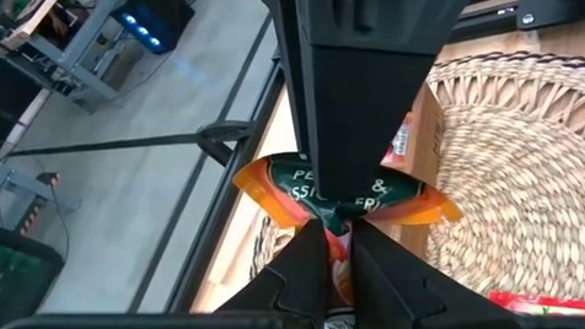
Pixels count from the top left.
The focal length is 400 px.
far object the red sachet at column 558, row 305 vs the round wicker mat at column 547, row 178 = round wicker mat
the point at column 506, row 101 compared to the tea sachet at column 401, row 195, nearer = tea sachet at column 401, row 195
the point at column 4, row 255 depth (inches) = 90.0
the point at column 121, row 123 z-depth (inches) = 125.0
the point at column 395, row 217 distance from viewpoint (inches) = 4.3
